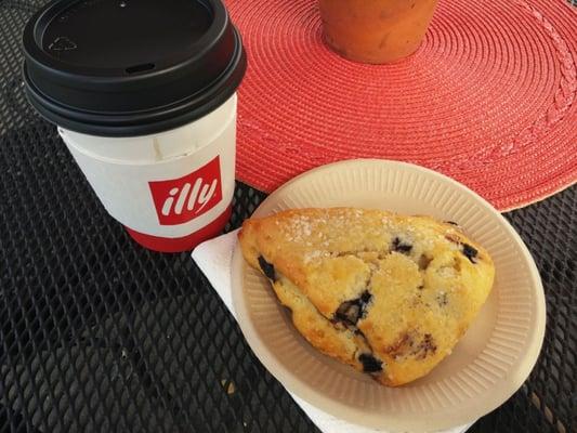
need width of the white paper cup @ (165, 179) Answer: 7.3 cm
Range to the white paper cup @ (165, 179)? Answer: 34.1 cm
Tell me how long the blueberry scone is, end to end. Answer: 11.6 cm
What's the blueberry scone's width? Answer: 7.4 cm
